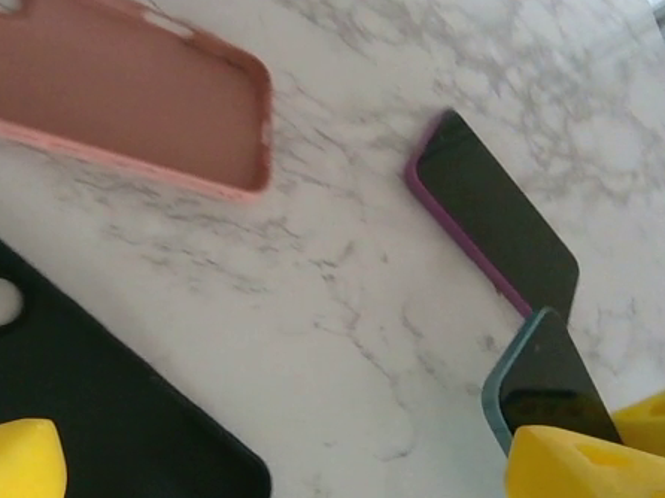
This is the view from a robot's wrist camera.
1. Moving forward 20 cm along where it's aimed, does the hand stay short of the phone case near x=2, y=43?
no
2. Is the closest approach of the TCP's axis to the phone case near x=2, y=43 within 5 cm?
no
